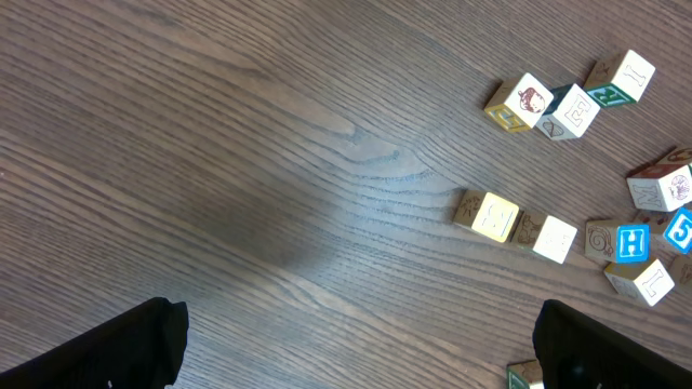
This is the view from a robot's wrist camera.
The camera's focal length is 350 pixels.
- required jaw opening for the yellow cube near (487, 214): 4.1 cm
